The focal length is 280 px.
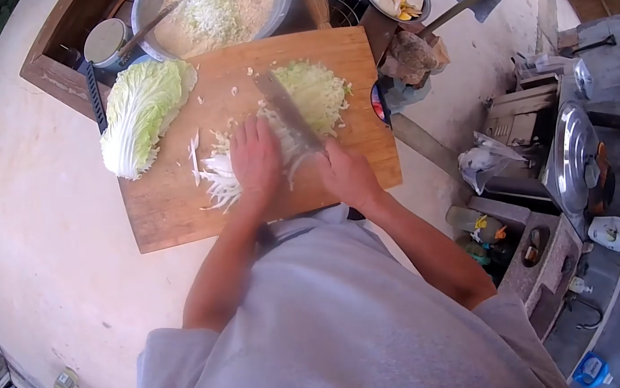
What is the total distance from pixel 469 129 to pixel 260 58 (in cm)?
175.7

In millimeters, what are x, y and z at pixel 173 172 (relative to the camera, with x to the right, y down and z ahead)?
(-270, -42, 497)

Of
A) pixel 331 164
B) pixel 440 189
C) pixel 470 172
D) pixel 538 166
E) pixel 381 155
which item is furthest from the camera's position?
pixel 440 189

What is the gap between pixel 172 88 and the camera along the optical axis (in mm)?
456

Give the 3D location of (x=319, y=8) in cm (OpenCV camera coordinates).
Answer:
(2.3, -50.4, 62.8)

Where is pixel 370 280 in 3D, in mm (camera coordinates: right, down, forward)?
(67, 96, 292)

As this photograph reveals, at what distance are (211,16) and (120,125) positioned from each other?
0.343 metres

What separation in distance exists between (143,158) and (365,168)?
40.0cm

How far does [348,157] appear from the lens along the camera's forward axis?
1.329 ft

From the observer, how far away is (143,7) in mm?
489

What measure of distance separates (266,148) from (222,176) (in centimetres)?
10.2

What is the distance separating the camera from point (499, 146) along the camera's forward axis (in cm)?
130.0

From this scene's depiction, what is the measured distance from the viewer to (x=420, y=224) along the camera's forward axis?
0.387 meters

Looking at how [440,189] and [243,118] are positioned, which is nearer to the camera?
[243,118]

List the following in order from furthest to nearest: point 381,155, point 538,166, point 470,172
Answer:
1. point 470,172
2. point 538,166
3. point 381,155

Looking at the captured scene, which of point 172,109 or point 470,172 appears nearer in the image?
point 172,109

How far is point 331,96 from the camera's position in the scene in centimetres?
50.9

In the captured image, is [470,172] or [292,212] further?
[470,172]

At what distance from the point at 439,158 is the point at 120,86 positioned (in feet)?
5.727

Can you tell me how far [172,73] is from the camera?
1.485 feet

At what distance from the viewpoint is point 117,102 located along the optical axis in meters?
0.423

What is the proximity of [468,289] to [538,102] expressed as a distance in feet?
5.157

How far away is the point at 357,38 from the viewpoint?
0.536 m
